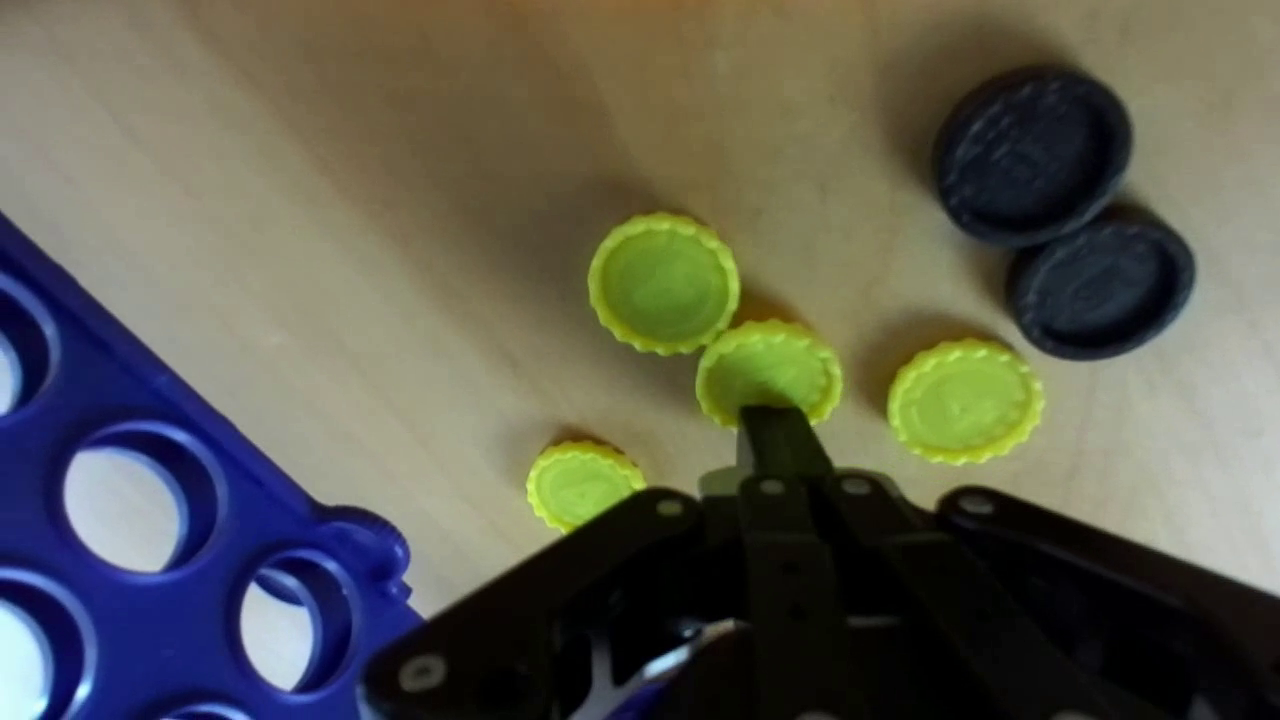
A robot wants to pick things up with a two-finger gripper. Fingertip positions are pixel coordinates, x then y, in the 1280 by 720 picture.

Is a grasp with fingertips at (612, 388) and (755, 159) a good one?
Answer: Yes

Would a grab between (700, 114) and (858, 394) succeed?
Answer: No

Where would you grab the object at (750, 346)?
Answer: [[606, 173], [779, 426]]

